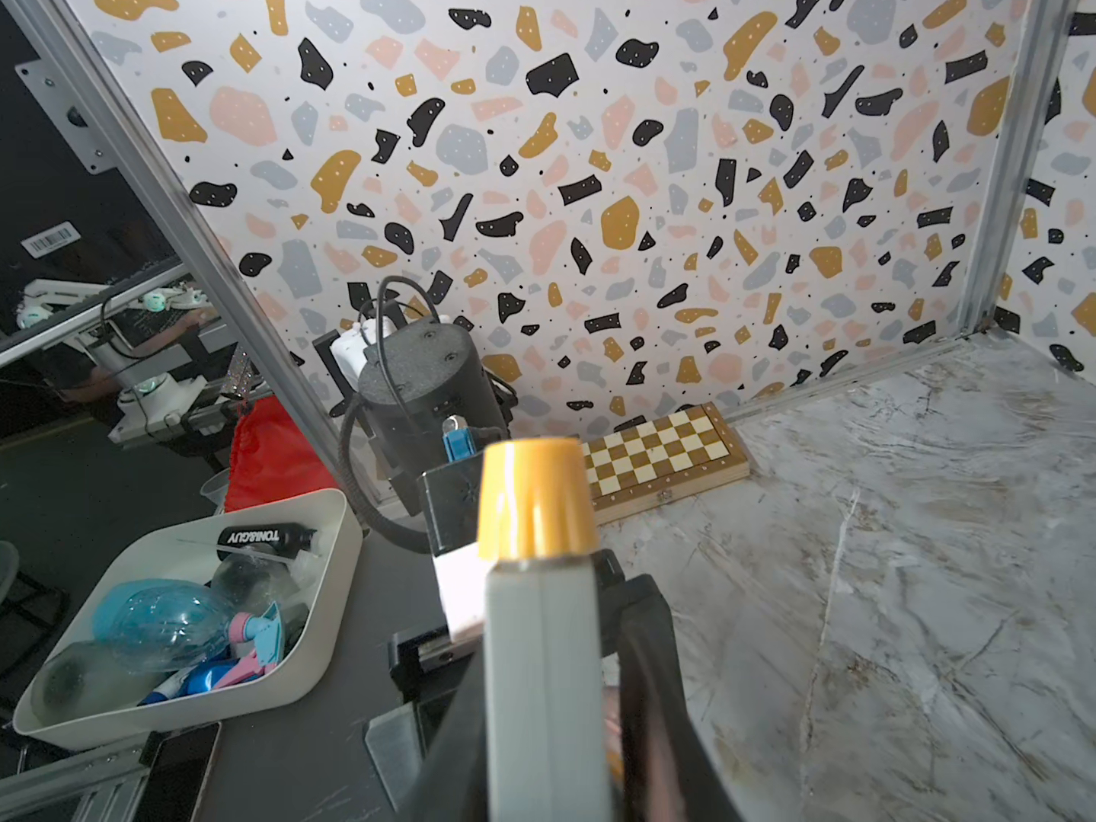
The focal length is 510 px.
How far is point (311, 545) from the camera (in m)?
0.736
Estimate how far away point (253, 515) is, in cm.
74.8
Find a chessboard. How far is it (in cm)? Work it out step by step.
Position in the image: (660, 462)
Edges: (650, 421), (675, 499)
Apparent span = sqrt((675 - 650)^2 + (499 - 421)^2) = 82 px
Real span: about 11.7 cm
Distance = focal length * real span / apparent span = 510 * 11.7 / 82 = 72.8 cm
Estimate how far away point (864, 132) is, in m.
0.665
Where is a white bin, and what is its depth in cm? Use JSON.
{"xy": [158, 557], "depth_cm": 74.8}
